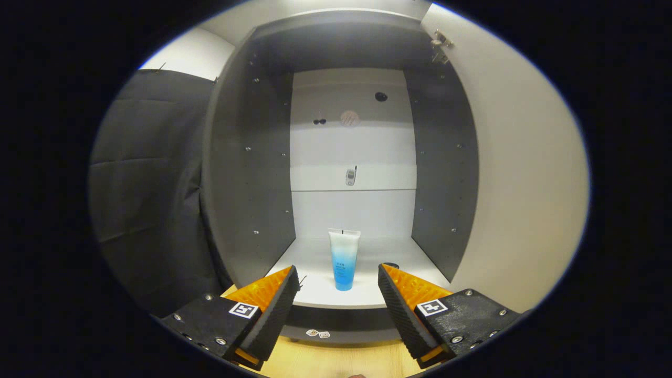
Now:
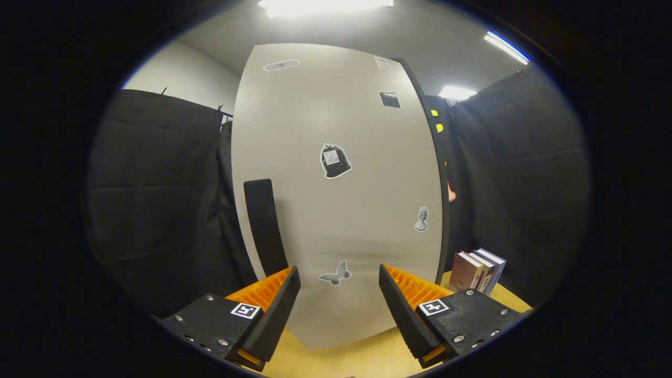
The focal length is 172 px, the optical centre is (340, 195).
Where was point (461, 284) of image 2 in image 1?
hidden
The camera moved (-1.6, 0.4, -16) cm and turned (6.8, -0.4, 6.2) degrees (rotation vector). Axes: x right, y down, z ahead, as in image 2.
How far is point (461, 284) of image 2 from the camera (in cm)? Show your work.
In image 1: hidden, so can't triangulate
Depth by eye ≈ 46.2 cm
